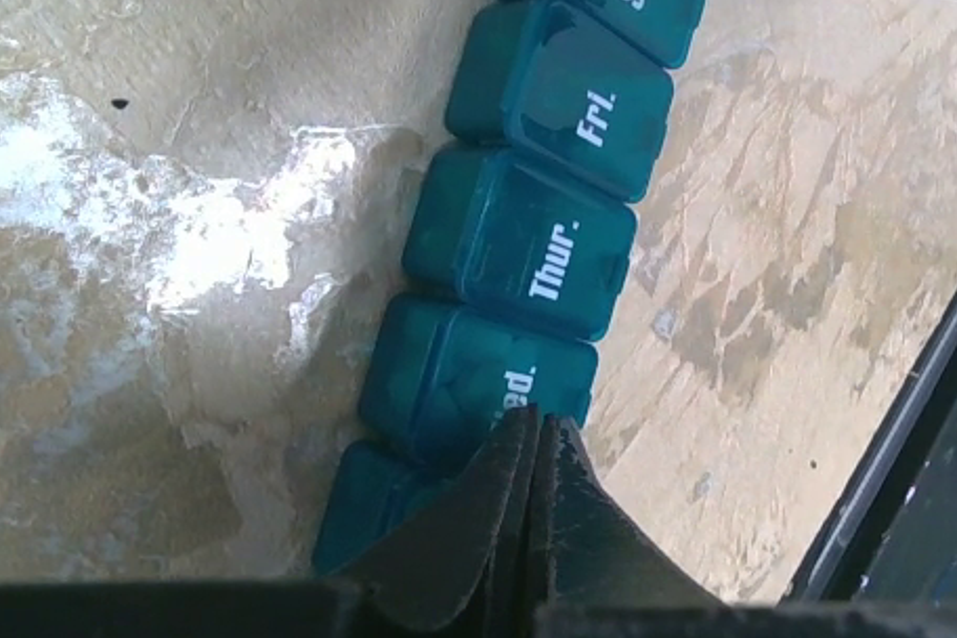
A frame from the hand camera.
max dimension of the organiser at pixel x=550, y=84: 1.6 in
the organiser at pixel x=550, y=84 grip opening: 1.1 in
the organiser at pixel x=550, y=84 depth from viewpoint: 5.7 in
